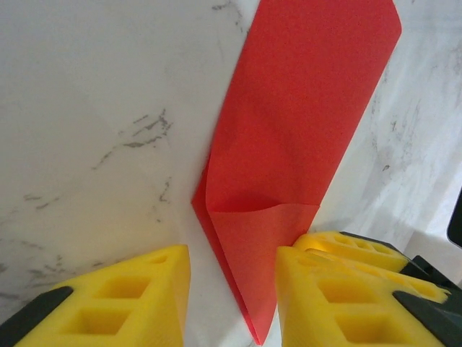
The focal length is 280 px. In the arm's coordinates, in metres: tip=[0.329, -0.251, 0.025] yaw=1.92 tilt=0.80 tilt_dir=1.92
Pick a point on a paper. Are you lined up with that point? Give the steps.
Paper: at (304, 109)
Where the gripper would land, going straight down: (206, 240)
Gap right in the image: about 0.052 m
Gap up in the image: about 0.038 m
Image right, in the arm's axes = (cos(yaw), sin(yaw)) = (cos(1.92), sin(1.92)) = (-0.342, 0.940)
Image up, in the arm's axes = (-sin(yaw), cos(yaw)) = (-0.940, -0.342)
Move = gap right * image right + gap up * image up = 0.052 * (-0.342, 0.940) + 0.038 * (-0.940, -0.342) = (-0.054, 0.036) m
New position = tip + move = (0.329, -0.251) + (-0.054, 0.036) = (0.275, -0.215) m
Distance to move = sqrt((-0.054)^2 + 0.036^2) = 0.065 m
Lined up (within 0.02 m)? 0.065 >= 0.02, so no
